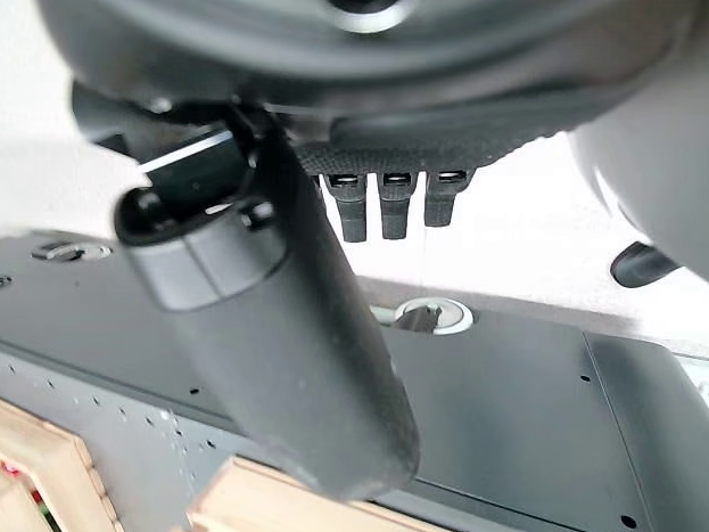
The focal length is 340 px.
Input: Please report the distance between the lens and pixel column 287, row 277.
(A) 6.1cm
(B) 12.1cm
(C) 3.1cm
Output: (A) 6.1cm
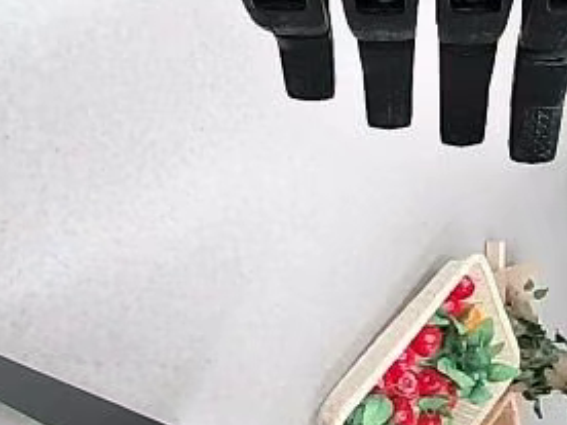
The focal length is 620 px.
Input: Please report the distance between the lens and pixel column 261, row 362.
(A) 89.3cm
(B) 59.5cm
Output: (A) 89.3cm
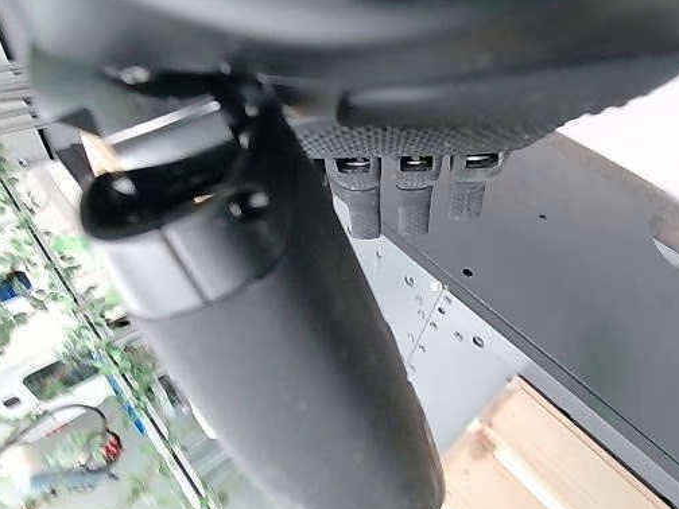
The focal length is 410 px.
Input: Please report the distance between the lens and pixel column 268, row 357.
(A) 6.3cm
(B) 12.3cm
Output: (A) 6.3cm
